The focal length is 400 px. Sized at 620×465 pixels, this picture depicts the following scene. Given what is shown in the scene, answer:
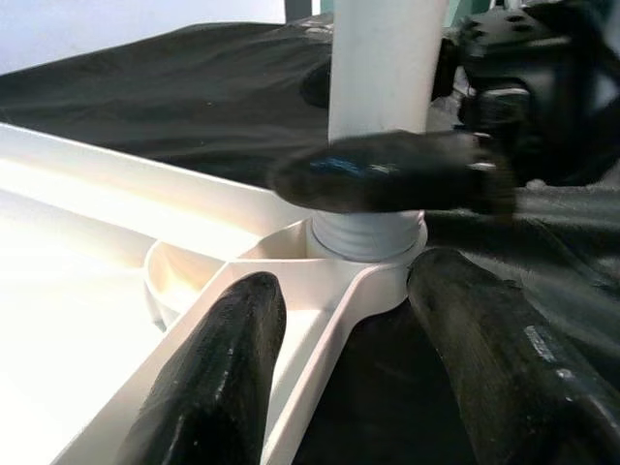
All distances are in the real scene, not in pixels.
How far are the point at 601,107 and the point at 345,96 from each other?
0.269 feet

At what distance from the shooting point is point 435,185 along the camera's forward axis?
125 mm

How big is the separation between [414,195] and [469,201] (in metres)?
0.019

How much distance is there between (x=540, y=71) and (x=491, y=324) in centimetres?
10.0

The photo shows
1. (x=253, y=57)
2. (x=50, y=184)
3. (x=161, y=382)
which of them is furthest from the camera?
(x=253, y=57)

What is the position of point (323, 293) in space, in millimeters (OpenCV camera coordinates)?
(4, 26, 169)

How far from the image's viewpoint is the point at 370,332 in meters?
0.179

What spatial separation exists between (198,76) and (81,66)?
0.540 ft

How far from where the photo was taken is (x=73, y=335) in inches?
6.58

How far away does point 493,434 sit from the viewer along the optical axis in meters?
0.064

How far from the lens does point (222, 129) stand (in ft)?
1.055

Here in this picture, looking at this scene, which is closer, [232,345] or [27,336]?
[232,345]

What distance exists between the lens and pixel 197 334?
70 millimetres

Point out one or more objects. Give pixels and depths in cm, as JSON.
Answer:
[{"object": "corner socket", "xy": [368, 243], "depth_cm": 16.5}]

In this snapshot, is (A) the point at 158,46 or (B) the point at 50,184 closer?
(B) the point at 50,184

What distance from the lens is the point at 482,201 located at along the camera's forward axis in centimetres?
12.7

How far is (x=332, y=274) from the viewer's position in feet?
0.548

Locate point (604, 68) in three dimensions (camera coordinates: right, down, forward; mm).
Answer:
(90, -51, 122)
